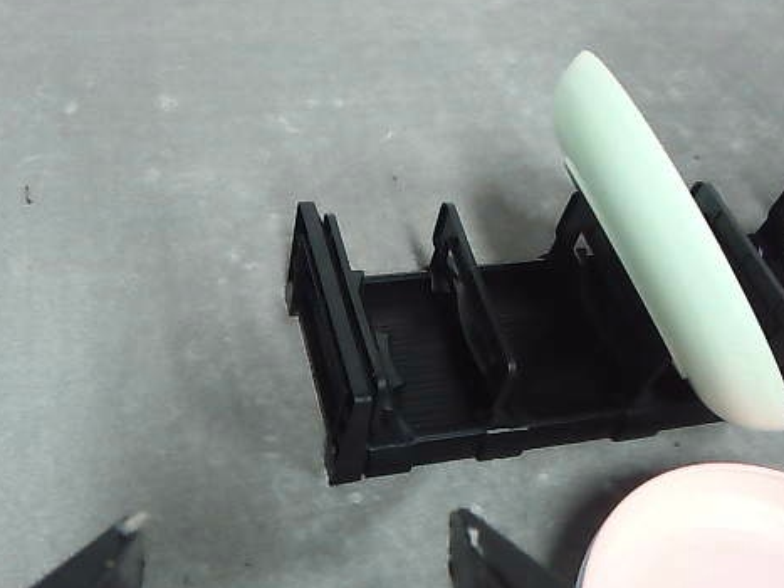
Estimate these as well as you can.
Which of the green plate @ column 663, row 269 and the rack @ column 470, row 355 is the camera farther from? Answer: rack
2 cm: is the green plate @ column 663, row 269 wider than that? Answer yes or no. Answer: yes
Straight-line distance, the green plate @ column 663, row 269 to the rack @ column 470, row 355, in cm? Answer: 12
